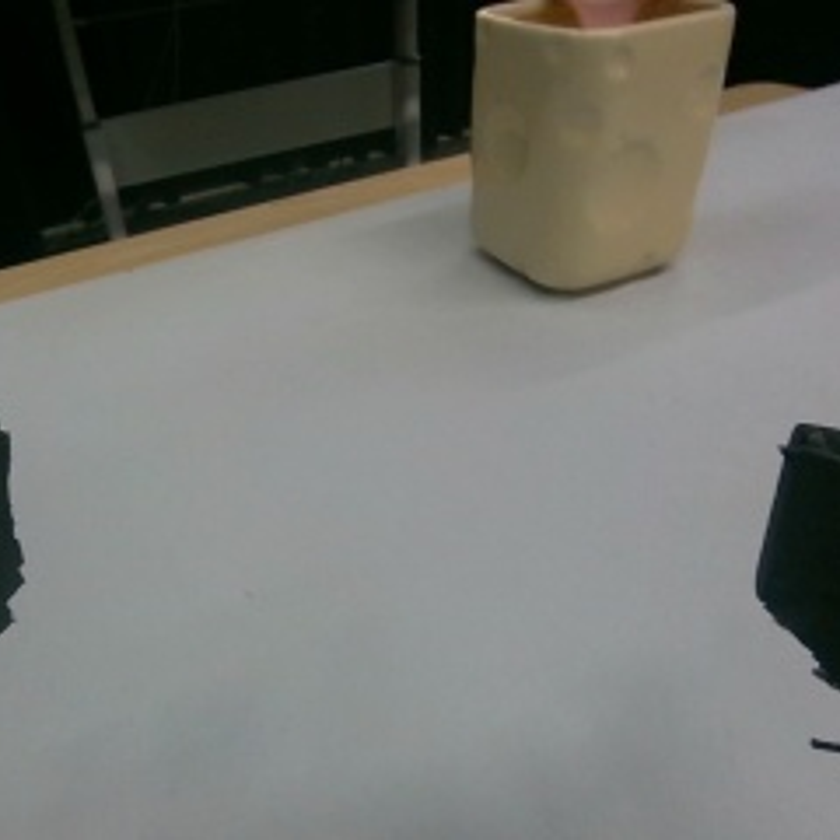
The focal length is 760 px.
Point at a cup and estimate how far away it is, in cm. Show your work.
Location: (600, 138)
Edges: (470, 147), (708, 147)
Size in pixels = 708 - 470 = 238 px
Real size ≈ 10.0 cm
Depth = focal length * real size / size in pixels = 760 * 10.0 / 238 = 31.9 cm
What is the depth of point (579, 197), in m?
0.31
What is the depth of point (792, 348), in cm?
29.8
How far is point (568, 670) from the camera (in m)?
0.19
